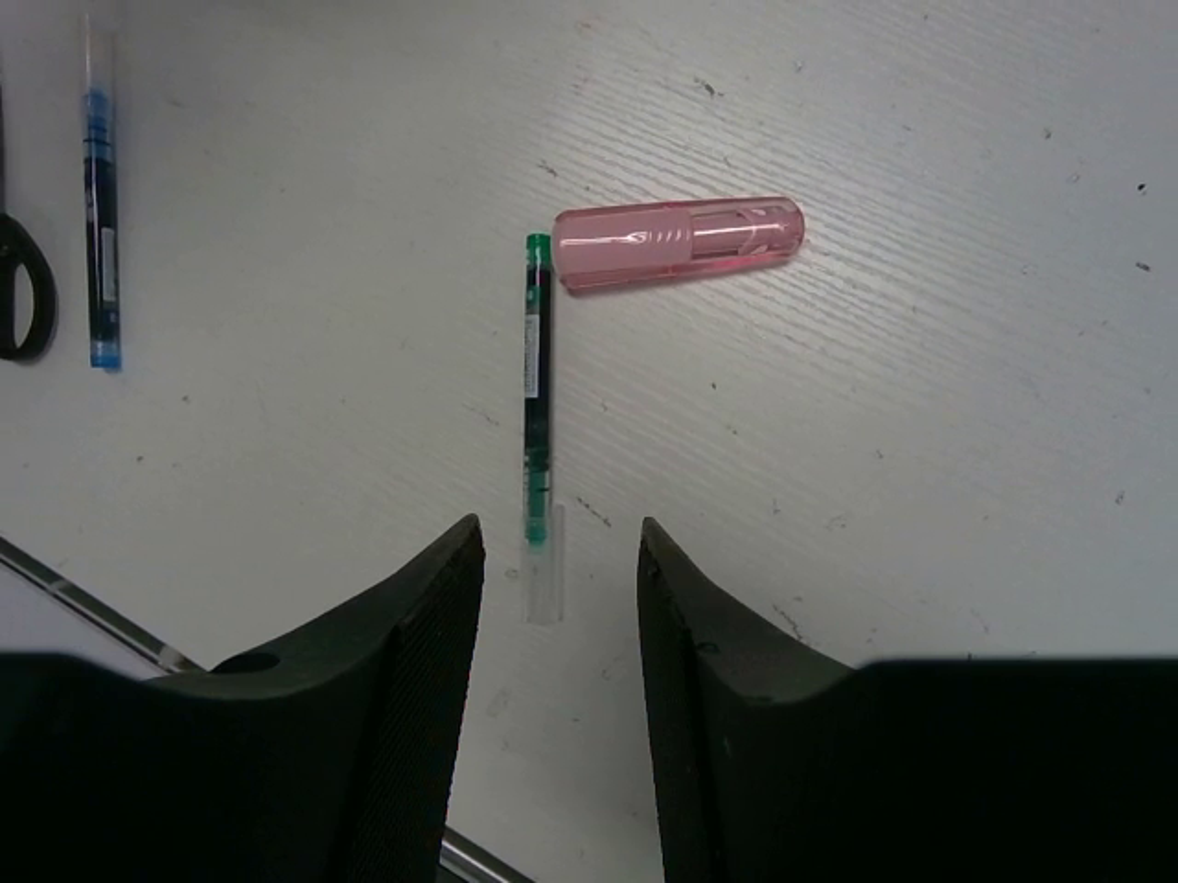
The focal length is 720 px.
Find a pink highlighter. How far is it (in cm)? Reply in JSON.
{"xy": [656, 240], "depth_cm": 24.6}
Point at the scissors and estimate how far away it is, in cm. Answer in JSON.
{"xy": [19, 249], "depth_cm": 30.7}
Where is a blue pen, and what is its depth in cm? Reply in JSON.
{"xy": [100, 37], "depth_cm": 29.6}
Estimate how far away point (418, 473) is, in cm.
28.1
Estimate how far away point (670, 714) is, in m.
0.090
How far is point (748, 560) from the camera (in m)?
0.258
